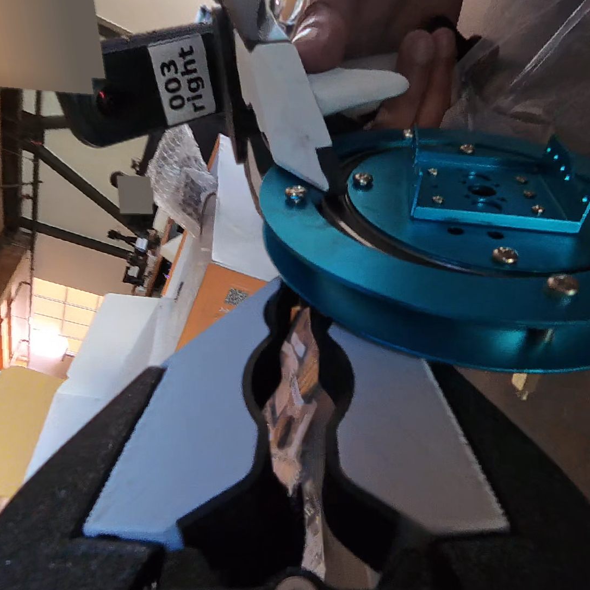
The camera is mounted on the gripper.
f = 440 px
Which has the lower depth value, the spot at pixel (361, 86) or the spot at pixel (335, 29)?
the spot at pixel (361, 86)
How far away from the viewer does the spot at pixel (138, 439) sit? A rough figure will do. Say it as you would aloud.
seventy-six millimetres
What depth does the camera see the spot at pixel (161, 329) at? A rough figure will do. Say it as you would aloud.
six hundred seventy-eight millimetres
Order the spot at pixel (509, 565) and the spot at pixel (442, 291) by distance to the camera: which is closest?
the spot at pixel (509, 565)
